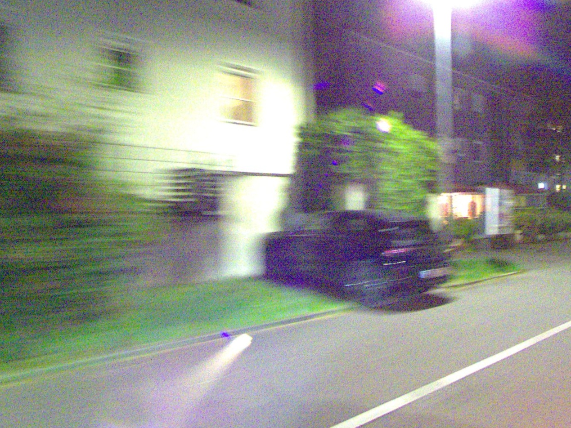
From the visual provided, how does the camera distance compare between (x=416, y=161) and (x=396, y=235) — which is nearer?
(x=396, y=235)

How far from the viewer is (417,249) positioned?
6.82 metres

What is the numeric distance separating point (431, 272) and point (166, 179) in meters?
5.20

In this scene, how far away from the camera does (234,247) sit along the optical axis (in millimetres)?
8249

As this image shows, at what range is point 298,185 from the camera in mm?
11587

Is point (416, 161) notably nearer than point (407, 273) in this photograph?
No

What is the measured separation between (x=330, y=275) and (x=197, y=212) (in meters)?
2.60

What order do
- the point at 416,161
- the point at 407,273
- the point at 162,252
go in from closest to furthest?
the point at 407,273
the point at 162,252
the point at 416,161

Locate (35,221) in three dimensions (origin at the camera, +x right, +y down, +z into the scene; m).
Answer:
(-2.57, 0.08, 4.69)

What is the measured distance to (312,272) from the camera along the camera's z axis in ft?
26.8

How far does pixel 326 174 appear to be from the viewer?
10727 millimetres

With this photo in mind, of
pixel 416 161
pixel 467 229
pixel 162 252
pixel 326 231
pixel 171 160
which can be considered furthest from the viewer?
pixel 467 229

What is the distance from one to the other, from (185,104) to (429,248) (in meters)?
5.90

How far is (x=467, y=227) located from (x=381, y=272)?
11.2 metres

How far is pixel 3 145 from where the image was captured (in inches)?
180

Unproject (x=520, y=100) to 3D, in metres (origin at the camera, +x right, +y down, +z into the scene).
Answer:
(18.69, -8.73, 34.65)

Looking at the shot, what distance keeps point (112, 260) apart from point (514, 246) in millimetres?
17676

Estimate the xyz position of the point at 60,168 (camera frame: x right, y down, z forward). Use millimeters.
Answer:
(-2455, -477, 4958)

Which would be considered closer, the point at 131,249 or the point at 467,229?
the point at 131,249

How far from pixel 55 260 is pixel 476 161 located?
27315mm

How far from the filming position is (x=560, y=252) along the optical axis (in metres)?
15.6

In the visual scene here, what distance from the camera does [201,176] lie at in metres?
7.93

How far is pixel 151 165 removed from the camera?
916 centimetres
